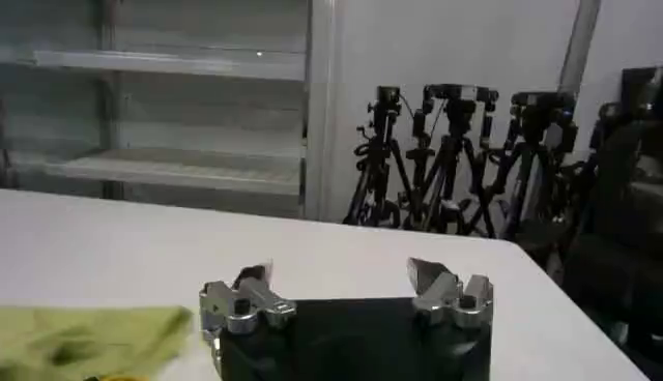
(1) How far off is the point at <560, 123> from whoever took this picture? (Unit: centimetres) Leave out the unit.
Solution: 104.2
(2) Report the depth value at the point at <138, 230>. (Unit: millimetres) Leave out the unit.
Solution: 569
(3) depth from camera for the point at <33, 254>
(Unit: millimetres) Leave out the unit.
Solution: 471
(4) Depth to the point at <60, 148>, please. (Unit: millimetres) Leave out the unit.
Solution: 1268
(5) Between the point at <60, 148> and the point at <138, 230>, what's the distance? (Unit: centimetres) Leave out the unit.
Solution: 101.6
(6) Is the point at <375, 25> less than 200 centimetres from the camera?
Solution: yes
